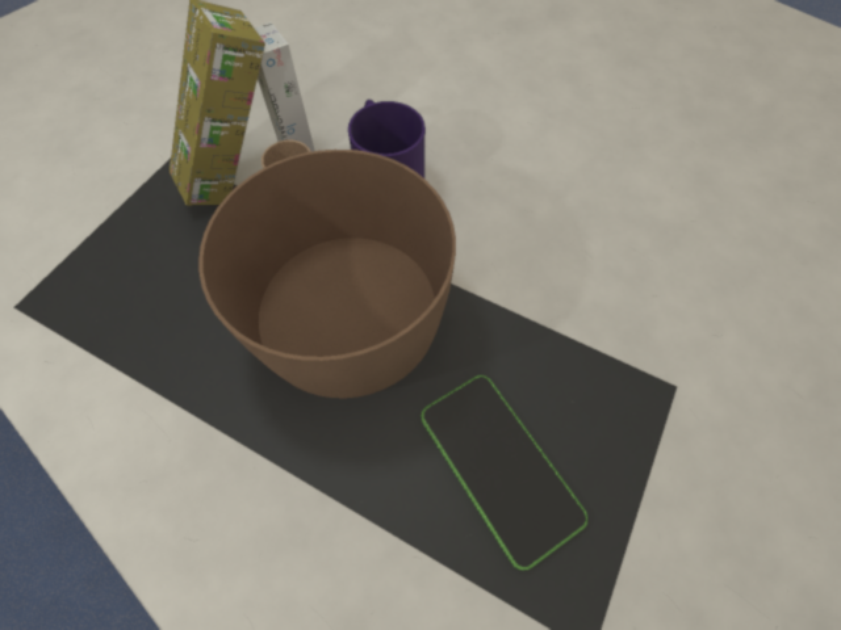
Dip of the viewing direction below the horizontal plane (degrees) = 63
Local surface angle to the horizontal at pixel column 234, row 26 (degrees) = 30
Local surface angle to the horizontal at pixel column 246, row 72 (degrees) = 90
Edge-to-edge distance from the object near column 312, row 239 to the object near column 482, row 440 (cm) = 4
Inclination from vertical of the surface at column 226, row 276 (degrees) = 4
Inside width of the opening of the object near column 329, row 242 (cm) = 20
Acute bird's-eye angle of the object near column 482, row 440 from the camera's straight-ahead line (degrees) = 32
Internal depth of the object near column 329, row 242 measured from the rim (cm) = 12
